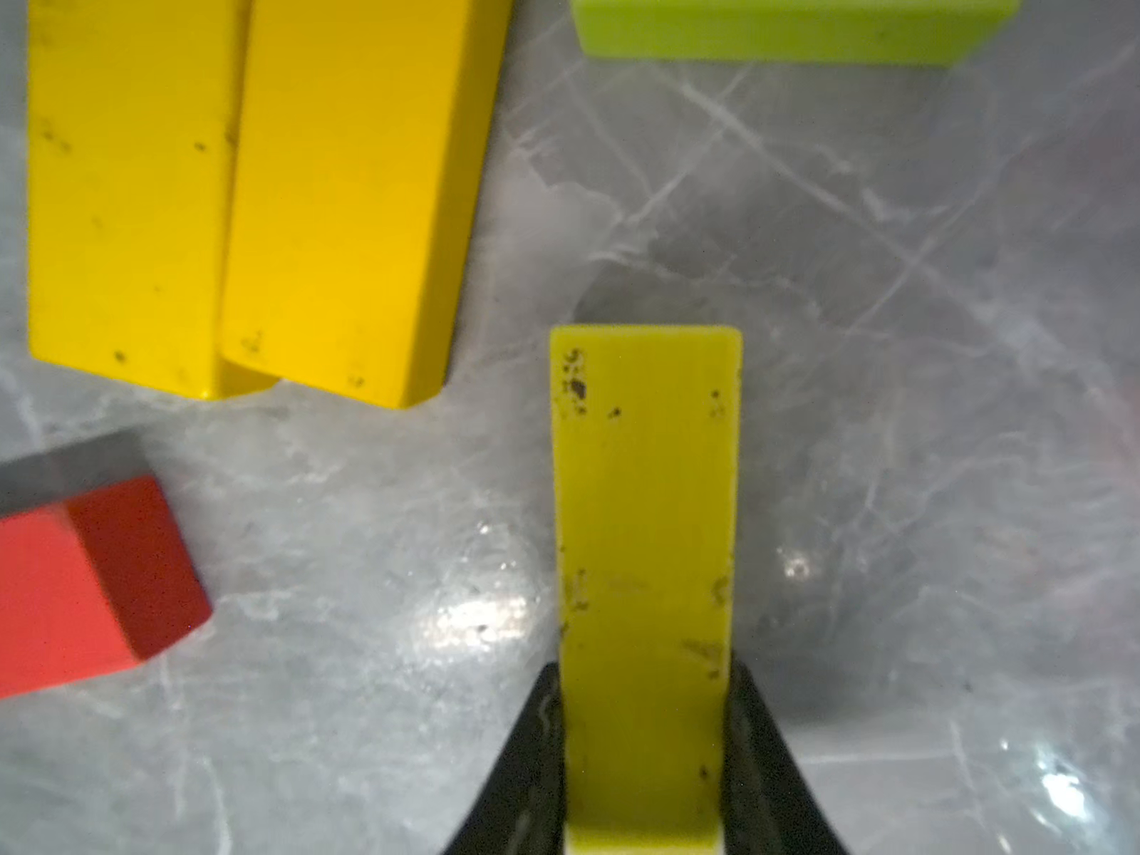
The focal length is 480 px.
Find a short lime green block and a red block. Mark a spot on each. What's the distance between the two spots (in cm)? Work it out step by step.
Short lime green block: at (788, 30), depth ≈ 7.0 cm
Red block: at (65, 592), depth ≈ 8.1 cm
Difference in the image plane ≈ 14.3 cm
Depth difference = 8.1 - 7.0 = 1.1 cm
Total distance = √(difference in the image plane² + depth difference²) = √(14.3² + 1.1²) = 14.3 cm
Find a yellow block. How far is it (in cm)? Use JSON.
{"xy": [370, 81], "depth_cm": 6.7}
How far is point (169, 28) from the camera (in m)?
0.067
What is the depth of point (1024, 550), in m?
0.092
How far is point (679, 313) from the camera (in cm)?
8.6
